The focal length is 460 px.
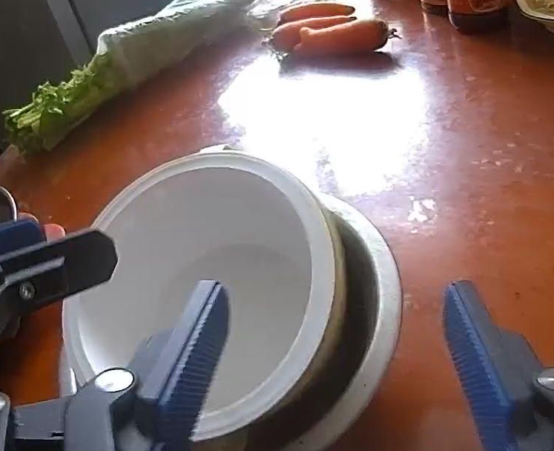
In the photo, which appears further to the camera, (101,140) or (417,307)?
(101,140)

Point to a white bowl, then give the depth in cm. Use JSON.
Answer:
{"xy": [214, 250], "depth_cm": 19.7}

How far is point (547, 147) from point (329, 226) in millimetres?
177

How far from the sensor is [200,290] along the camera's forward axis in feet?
0.38

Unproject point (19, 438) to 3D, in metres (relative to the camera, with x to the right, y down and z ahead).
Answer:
(-0.049, 0.041, 0.069)

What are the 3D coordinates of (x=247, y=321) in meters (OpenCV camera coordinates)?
(-0.012, 0.037, 0.174)

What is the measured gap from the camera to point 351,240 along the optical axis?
6.35 inches

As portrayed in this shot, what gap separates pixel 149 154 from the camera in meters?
0.40

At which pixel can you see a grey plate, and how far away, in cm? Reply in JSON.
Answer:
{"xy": [383, 302], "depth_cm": 14.3}

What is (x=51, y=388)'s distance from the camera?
9.03 inches

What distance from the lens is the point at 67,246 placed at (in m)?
0.14

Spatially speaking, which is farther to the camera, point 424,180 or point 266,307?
point 424,180

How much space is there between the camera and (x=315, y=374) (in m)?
0.13

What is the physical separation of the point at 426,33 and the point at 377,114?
0.16 metres

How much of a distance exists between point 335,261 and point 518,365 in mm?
70

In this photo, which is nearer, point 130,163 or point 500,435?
point 500,435

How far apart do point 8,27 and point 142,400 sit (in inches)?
46.04

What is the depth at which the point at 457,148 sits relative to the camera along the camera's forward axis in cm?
26.7

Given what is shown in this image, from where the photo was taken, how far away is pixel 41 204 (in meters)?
0.40
